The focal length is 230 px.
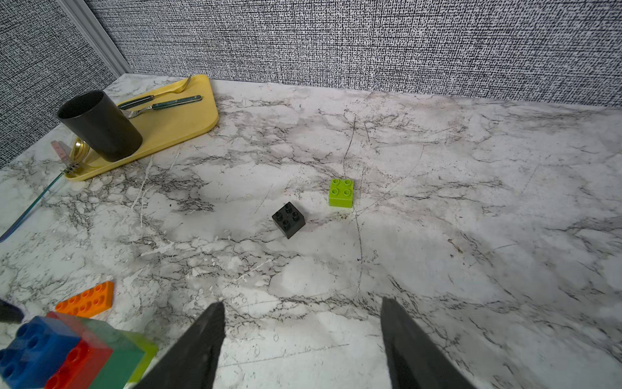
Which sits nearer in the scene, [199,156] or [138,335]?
[138,335]

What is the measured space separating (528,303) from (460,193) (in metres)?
0.129

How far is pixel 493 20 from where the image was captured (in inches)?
13.77

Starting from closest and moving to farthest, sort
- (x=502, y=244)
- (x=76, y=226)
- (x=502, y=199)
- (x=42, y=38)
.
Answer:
1. (x=502, y=244)
2. (x=502, y=199)
3. (x=76, y=226)
4. (x=42, y=38)

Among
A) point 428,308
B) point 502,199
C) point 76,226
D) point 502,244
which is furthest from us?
point 76,226

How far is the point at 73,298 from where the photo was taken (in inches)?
11.03

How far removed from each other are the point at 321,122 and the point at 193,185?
0.828ft

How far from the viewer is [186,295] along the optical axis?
278 millimetres

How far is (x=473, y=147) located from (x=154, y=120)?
2.043 ft

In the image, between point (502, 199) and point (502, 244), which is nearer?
point (502, 244)

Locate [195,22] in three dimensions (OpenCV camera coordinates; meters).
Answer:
(-0.273, -0.376, 0.507)

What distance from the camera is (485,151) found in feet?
1.139

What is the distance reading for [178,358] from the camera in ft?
0.216

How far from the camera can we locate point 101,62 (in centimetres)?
65.3

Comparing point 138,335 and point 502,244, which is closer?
point 138,335

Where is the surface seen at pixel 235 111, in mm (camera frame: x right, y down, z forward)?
(-165, -168, 479)

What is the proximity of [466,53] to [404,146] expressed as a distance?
188 mm

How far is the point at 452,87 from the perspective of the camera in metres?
0.432

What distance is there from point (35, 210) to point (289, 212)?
481mm

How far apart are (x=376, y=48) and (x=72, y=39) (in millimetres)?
809

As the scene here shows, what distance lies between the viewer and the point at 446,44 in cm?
39.0

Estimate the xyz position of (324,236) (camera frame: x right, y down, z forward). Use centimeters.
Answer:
(1.6, 5.1, 30.1)

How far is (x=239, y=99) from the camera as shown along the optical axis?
500 mm
